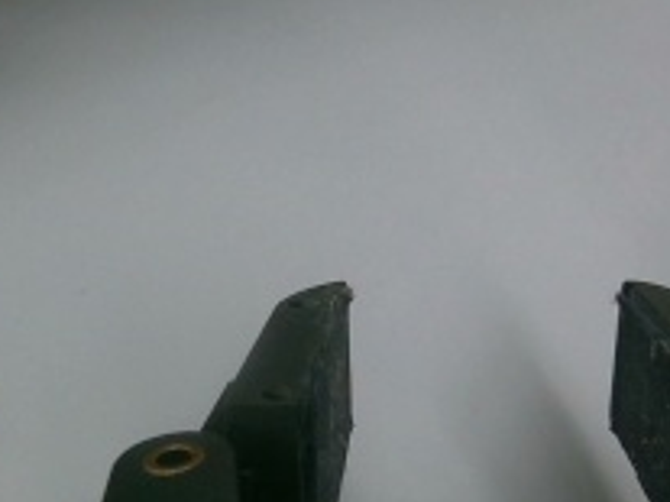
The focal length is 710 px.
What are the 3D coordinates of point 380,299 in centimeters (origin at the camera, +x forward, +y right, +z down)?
(16.0, 1.1, 1.1)

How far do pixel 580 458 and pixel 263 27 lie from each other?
0.172 meters

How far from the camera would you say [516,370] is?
13.9 centimetres

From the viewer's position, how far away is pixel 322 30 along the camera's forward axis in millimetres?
227

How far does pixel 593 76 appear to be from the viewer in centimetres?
18.1

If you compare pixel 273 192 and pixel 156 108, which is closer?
pixel 273 192

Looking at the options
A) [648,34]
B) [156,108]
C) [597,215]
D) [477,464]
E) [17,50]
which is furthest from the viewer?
[17,50]

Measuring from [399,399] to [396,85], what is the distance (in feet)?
0.318

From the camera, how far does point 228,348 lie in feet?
0.544

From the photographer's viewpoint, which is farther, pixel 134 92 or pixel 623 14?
pixel 134 92

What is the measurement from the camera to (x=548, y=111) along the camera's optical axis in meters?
0.179

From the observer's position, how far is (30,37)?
10.87 inches

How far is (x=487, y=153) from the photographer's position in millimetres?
177

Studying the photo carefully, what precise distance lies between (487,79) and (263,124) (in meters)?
0.065

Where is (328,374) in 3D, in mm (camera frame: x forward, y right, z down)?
(88, -1, 15)

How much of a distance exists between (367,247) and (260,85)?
0.076 metres

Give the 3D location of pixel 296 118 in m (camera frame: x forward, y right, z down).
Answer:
(0.207, -0.010, -0.037)

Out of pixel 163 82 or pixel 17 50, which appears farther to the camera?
pixel 17 50

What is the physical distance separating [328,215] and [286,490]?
113mm

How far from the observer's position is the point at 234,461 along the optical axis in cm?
6.9

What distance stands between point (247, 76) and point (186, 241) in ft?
0.205

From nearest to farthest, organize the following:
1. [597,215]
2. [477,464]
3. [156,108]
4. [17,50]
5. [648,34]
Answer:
[477,464] < [597,215] < [648,34] < [156,108] < [17,50]

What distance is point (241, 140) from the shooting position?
8.20 inches
